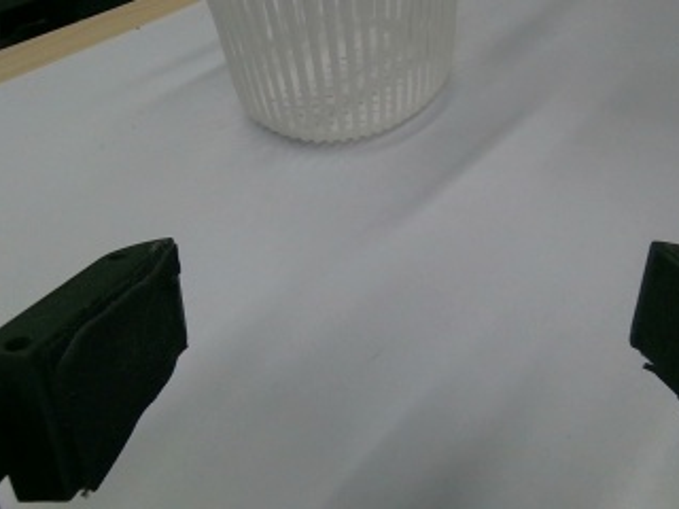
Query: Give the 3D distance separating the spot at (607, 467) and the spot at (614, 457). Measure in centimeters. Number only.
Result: 0.4
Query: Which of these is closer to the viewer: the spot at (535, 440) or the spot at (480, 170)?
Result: spot at (535, 440)
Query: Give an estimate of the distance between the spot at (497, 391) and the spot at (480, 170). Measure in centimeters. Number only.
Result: 11.1
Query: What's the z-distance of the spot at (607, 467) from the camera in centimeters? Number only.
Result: 13.2
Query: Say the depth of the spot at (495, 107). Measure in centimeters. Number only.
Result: 24.9
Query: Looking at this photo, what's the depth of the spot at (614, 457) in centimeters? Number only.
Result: 13.3
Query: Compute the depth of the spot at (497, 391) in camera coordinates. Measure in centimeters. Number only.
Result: 15.0
